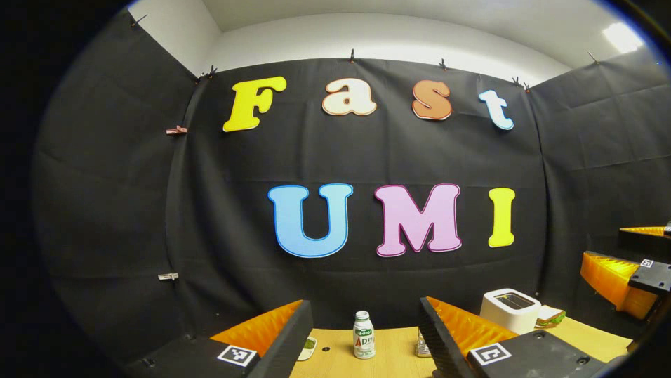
lens-to-wooden table seen at (392,363) distance (mm) = 456
lens-to-point (448,189) distance (mm) = 859
lens-to-white toaster seen at (511,308) distance (mm) = 400
lens-to-small bottle seen at (363,336) distance (mm) = 506
